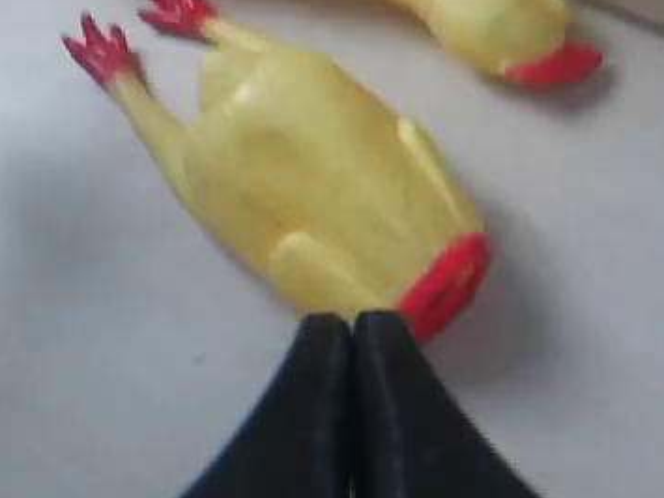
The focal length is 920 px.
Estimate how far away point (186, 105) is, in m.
0.413
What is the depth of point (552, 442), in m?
0.318
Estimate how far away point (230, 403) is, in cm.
34.3
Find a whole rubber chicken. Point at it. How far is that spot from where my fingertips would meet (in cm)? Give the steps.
Where the fingertips would meet: at (347, 379), depth ≈ 12.0 cm
Whole rubber chicken: at (324, 190), depth ≈ 31.6 cm
Forward = object depth - fingertip depth = 31.6 - 12.0 = 19.6 cm
Right of the fingertips ≈ -0.9 cm
Down from the fingertips ≈ -1.3 cm
Straight-line distance = √(forward² + right² + down²) = √(19.6² + (-0.9)² + (-1.3)²) = 19.7 cm
